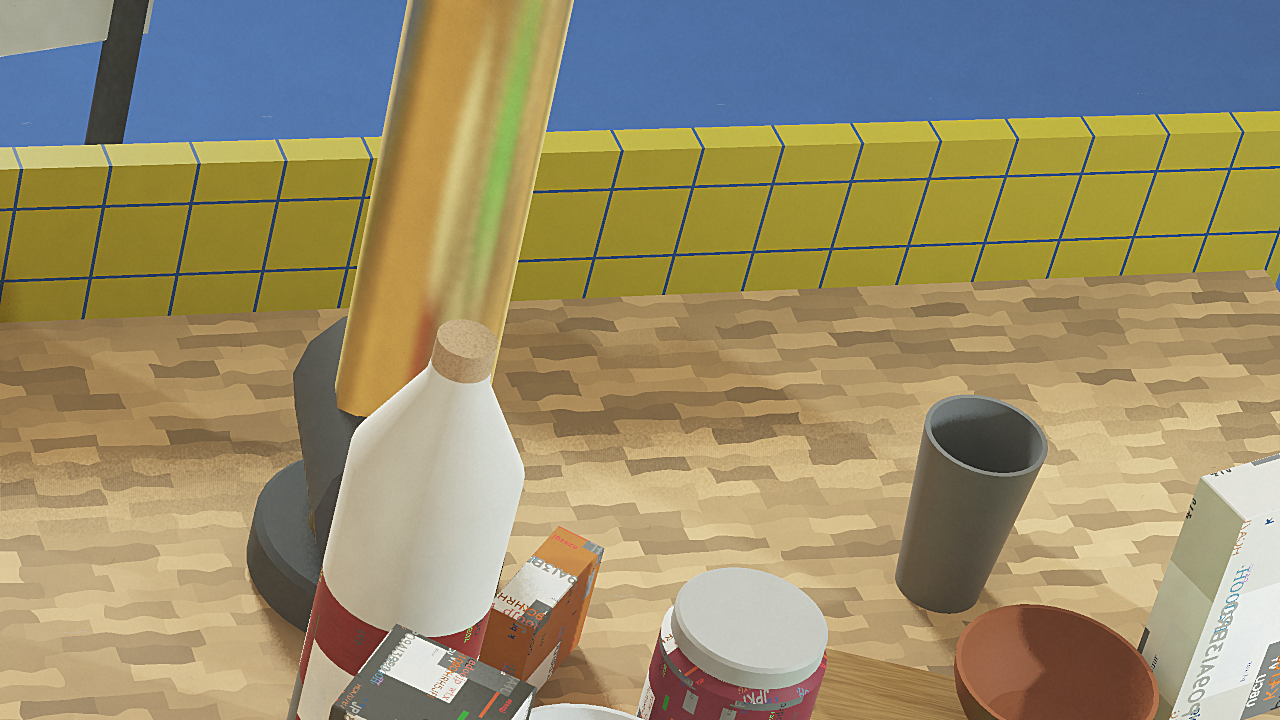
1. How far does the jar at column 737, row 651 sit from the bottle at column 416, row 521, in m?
0.24 meters.
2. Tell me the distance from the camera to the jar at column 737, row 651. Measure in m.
2.60 meters.
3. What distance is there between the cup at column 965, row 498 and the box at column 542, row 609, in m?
0.27 meters.
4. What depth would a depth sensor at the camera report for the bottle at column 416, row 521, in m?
2.44 meters.
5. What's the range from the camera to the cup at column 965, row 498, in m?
2.77 meters.
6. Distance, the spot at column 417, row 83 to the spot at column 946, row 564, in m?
0.48 meters.
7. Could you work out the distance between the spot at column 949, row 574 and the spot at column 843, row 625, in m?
0.07 meters.
